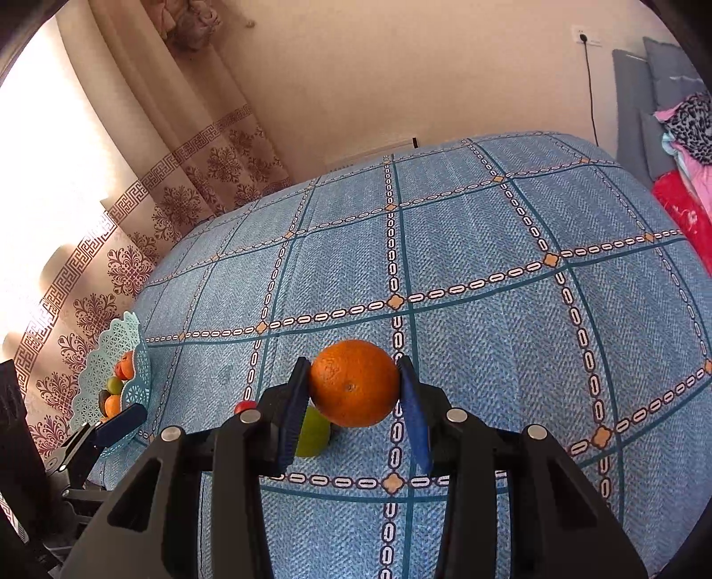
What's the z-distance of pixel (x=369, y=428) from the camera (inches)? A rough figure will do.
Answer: About 6 in.
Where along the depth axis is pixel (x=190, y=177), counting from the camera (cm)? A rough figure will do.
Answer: 63 cm from the camera.
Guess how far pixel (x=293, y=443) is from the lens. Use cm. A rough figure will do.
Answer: 8 cm.
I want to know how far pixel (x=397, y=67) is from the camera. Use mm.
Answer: 780 mm or so.
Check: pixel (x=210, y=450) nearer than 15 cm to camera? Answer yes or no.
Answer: Yes
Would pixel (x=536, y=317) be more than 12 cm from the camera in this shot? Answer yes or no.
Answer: Yes
